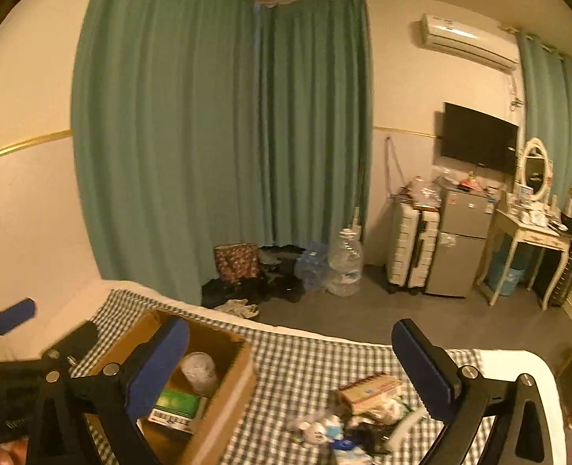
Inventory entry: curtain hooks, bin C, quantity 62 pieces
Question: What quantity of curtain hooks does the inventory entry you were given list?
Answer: 62 pieces

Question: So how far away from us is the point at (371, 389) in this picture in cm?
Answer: 35

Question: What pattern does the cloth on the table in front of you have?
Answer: It has a black-and-white checkered pattern.

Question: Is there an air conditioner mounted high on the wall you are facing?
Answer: Yes, a white air conditioner is mounted high on the wall.

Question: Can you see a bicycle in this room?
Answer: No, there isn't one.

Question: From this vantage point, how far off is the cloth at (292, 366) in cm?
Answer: 45

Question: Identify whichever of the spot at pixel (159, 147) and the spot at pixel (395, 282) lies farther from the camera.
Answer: spot at pixel (395, 282)

